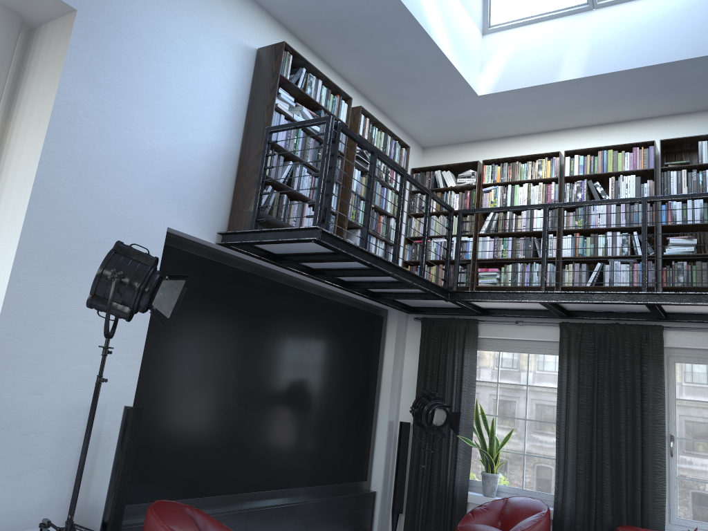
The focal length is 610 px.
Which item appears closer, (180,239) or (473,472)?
(180,239)

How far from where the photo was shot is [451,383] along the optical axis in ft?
21.5

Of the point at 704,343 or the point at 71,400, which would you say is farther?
the point at 704,343

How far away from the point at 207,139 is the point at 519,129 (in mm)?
3774

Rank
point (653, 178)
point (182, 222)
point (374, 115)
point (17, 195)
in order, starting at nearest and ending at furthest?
point (17, 195), point (182, 222), point (653, 178), point (374, 115)

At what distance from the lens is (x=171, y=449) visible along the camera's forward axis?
438 cm

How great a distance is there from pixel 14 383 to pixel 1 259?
694 millimetres

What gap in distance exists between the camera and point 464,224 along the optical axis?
6822 mm

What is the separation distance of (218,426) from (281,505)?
1.02 metres

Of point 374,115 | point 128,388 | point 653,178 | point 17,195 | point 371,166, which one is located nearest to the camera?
point 17,195

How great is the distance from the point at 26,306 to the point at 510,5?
202 inches

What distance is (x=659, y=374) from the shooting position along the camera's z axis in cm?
556

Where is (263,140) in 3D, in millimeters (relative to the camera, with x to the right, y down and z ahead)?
(-706, -784, 4791)

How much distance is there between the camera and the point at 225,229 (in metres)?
4.74

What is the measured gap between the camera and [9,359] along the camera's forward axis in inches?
131

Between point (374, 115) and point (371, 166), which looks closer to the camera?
point (371, 166)

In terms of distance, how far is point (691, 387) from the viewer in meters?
5.60

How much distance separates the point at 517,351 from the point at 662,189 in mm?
2162

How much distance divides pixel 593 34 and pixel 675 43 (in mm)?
729

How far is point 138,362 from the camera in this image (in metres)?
4.03

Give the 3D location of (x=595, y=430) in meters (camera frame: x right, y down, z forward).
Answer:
(2.24, 1.76, 5.68)

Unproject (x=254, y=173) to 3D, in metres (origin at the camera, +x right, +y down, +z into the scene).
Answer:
(-0.77, -0.52, 4.75)

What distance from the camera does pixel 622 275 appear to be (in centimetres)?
579
